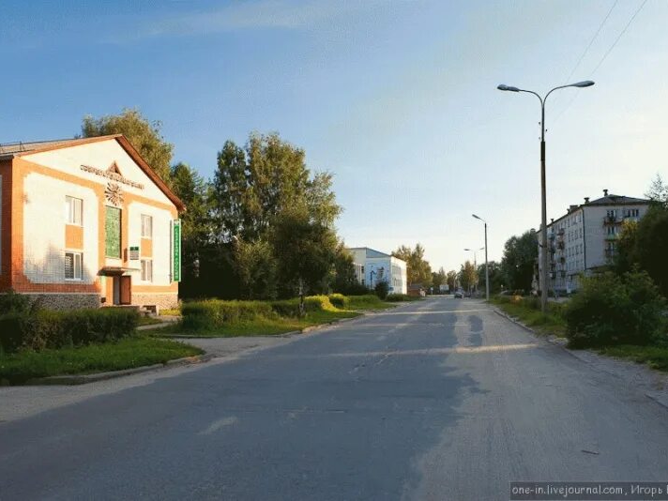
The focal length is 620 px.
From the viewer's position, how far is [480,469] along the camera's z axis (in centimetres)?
558

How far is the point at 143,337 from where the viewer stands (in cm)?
1807

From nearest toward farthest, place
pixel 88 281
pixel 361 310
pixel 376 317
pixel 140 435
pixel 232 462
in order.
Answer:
pixel 232 462, pixel 140 435, pixel 88 281, pixel 376 317, pixel 361 310

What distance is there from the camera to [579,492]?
500 cm

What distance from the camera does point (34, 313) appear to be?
563 inches

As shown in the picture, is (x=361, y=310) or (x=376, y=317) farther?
(x=361, y=310)

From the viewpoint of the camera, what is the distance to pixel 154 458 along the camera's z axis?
6.00 metres

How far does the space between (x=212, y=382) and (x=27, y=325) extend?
5.35m

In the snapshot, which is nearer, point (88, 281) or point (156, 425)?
point (156, 425)

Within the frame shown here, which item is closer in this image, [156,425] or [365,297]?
[156,425]

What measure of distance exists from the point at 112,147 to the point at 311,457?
32736 mm

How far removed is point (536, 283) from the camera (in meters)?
72.2

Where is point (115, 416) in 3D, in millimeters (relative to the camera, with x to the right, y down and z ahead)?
(-2896, 2198, 8185)

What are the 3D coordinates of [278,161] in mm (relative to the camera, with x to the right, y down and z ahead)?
(-5054, -8016, 55893)

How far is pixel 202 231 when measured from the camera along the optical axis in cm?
5421

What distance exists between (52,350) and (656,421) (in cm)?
1219

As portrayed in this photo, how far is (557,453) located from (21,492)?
192 inches

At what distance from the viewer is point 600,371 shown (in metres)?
12.3

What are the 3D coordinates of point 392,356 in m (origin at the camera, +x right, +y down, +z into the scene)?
(1.44, 2.60, 15.27)

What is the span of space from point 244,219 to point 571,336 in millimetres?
41518

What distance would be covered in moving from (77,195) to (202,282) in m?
21.6

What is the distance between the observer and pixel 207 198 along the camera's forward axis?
5627 centimetres

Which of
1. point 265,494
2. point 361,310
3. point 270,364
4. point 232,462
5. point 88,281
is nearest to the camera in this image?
point 265,494
